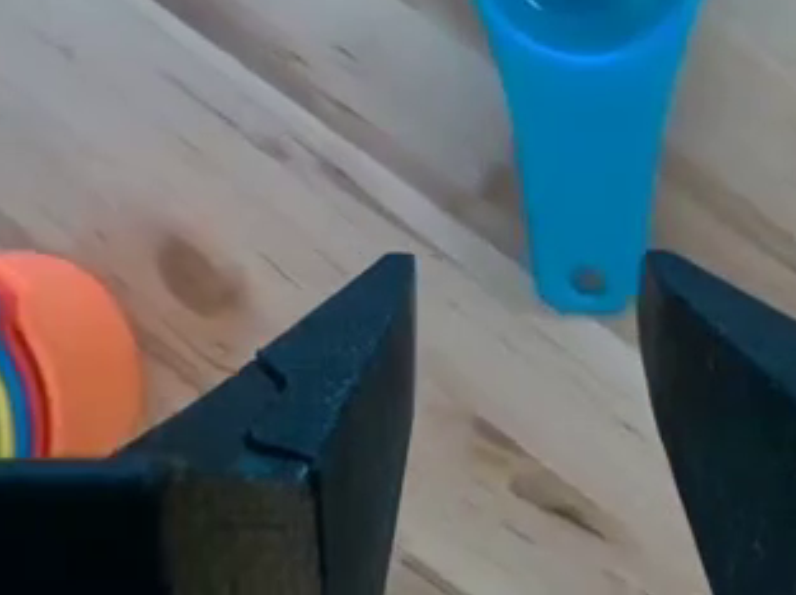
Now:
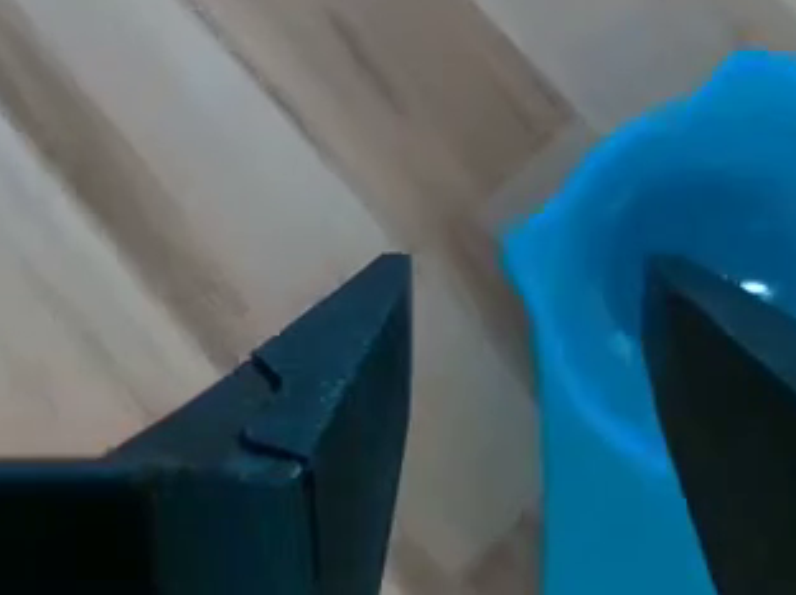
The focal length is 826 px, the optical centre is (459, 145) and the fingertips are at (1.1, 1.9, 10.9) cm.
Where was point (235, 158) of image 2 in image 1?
out of view
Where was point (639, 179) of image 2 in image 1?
out of view
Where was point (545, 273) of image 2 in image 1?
out of view
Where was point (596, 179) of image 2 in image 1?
out of view
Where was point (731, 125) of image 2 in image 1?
out of view
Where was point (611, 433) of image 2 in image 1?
[542, 50]
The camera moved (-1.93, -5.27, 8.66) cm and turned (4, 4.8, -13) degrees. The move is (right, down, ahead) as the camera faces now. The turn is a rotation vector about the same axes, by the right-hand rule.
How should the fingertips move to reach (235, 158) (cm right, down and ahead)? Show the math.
Same point in image 1: out of view, so can't triangulate
Depth by eye ≈ 16.8 cm
Right of the camera = (x - centre x) * depth / focal length = (235 - 459) * 16.8 / 826 = -4.6 cm
Down from the camera = (y - centre y) * depth / focal length = (158 - 145) * 16.8 / 826 = 0.3 cm
From the fingertips = (right, down, depth) - fingertips = (-4.6, 0.3, 16.8) - (1.1, 1.9, 10.9) = (-5.7, -1.6, 5.9) cm
Would the fingertips close on that exact spot? no
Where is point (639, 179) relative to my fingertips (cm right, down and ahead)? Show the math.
Same point in image 1: out of view, so can't triangulate
Depth by eye ≈ 13.3 cm
Right of the camera = (x - centre x) * depth / focal length = (639 - 459) * 13.3 / 826 = 2.9 cm
Down from the camera = (y - centre y) * depth / focal length = (179 - 145) * 13.3 / 826 = 0.5 cm
From the fingertips = (right, down, depth) - fingertips = (2.9, 0.5, 13.3) - (1.1, 1.9, 10.9) = (1.8, -1.4, 2.4) cm
Would the fingertips close on that exact spot? no
